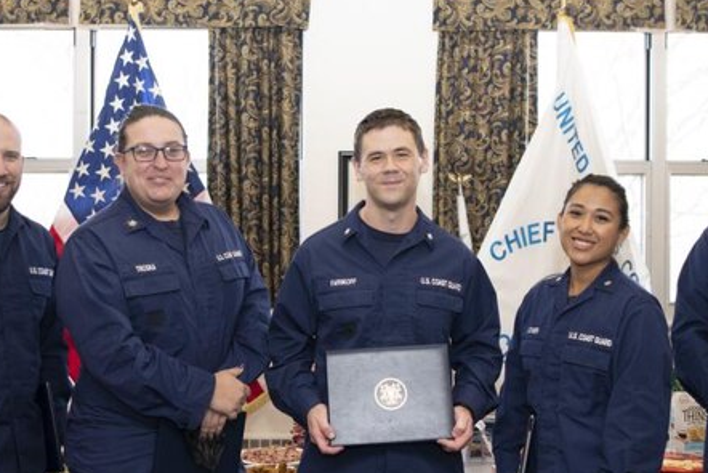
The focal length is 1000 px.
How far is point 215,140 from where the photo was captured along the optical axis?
5.31 m

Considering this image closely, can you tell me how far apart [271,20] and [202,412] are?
3.33 m

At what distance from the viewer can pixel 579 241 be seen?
2448 millimetres

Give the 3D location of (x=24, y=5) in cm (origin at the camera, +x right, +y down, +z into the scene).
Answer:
(-174, -122, 537)

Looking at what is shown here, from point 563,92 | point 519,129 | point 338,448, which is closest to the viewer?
point 338,448

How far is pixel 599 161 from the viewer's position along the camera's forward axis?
13.8ft

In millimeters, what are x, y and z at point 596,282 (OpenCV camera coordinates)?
(597, 114, 2433)

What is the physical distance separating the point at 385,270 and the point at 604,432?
640 millimetres

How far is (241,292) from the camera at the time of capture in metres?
2.58

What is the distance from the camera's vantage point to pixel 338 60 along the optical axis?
5.41 m

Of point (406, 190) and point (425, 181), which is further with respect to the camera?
point (425, 181)

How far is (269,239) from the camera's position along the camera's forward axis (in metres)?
5.27

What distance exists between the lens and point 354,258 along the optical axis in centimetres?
243

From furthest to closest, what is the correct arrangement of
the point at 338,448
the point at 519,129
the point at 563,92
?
the point at 519,129 → the point at 563,92 → the point at 338,448

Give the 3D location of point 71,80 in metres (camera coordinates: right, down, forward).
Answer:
(-1.56, -0.86, 5.60)

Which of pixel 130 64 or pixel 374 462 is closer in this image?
pixel 374 462

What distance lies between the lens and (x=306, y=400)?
235cm

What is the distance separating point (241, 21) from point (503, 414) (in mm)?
3324

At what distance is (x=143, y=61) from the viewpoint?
4429 millimetres

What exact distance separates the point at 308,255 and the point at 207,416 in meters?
0.46

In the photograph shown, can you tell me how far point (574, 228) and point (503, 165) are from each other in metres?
2.82

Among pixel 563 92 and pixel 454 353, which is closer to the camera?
pixel 454 353

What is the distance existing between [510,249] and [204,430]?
215 cm
